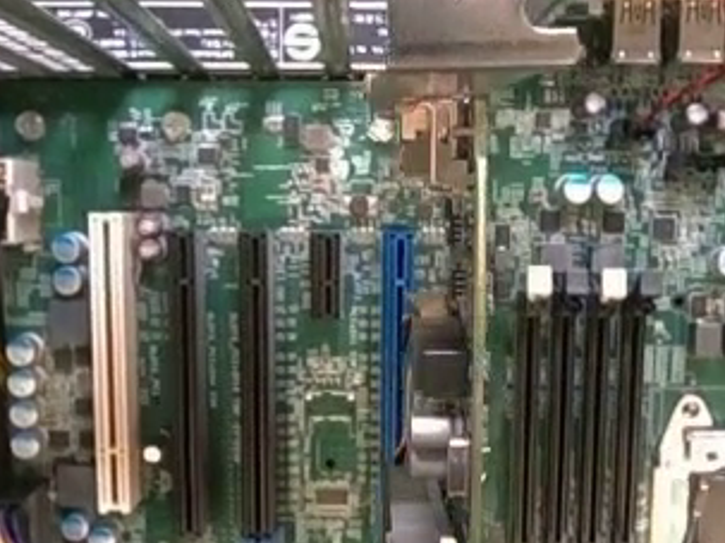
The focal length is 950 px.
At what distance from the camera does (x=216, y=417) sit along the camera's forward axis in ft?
0.908

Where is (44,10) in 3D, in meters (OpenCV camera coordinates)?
(-0.062, -0.050, 0.186)

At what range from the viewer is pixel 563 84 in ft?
0.895

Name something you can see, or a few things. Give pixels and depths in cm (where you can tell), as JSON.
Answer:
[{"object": "motherboard", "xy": [309, 455], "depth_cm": 27.8}, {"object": "gpu", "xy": [427, 434]}]

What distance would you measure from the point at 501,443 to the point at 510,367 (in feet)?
0.076

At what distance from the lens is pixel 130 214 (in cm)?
26.6

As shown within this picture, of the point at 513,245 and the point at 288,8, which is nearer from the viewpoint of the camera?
the point at 288,8

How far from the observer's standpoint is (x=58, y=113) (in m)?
0.273

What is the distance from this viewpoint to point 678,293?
0.908 ft

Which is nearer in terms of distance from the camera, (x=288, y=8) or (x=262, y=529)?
(x=288, y=8)

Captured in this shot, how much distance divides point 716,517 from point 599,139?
11.8 centimetres

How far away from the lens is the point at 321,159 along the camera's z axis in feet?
0.898

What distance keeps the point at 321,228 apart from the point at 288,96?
0.039 meters

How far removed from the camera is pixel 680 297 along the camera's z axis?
0.277 meters

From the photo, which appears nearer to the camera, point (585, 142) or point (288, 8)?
point (288, 8)

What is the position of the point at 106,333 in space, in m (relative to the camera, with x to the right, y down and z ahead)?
(-0.071, 0.018, 0.262)

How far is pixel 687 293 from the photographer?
27.7 cm

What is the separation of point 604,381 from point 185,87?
147mm
